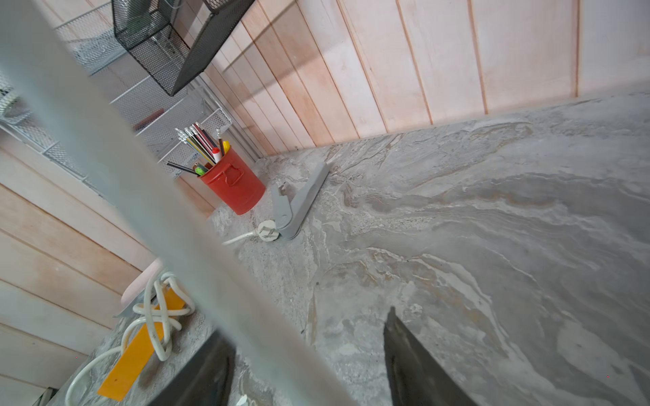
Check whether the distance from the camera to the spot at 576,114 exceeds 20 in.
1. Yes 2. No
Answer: 2
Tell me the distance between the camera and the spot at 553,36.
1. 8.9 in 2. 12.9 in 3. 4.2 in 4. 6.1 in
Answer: 1
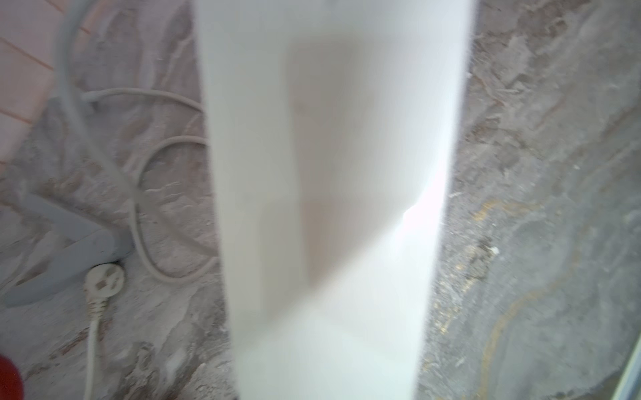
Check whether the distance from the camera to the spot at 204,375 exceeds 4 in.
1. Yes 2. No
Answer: 1
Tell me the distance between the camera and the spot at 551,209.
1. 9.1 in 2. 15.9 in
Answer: 1
